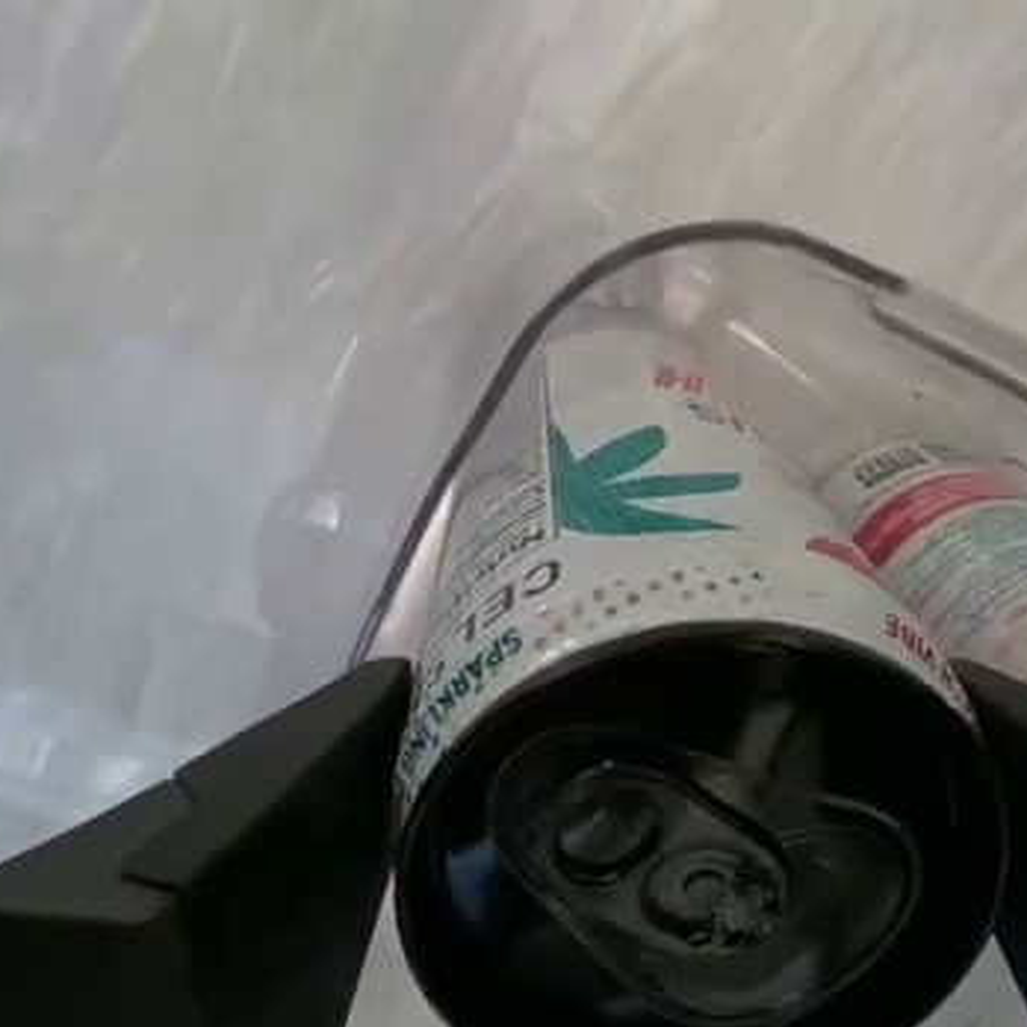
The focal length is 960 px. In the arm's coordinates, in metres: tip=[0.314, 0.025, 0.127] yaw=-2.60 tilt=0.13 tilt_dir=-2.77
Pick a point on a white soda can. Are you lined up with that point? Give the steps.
White soda can: at (700, 751)
Spot straight below the gripper: (688, 706)
Error right in the picture ≈ -0.004 m
Error up in the picture ≈ 0.011 m, ignoring height (the point only appears below the landing spot because of the viewpoint)
Picture right, in the arm's axes = (cos(yaw), sin(yaw)) = (cos(-2.60), sin(-2.60)) = (-0.857, -0.516)
Picture up, in the arm's axes = (-sin(yaw), cos(yaw)) = (0.516, -0.857)
Move = error right × picture right + error up × picture up = -0.004 × (-0.857, -0.516) + 0.011 × (0.516, -0.857) = (0.009, -0.007) m
Target = tip + move = (0.314, 0.025) + (0.009, -0.007) = (0.323, 0.018) m
Distance to move = √(0.009² + (-0.007)²) = 0.011 m
Lined up (within 0.02 m)? 0.011 < 0.02, so yes
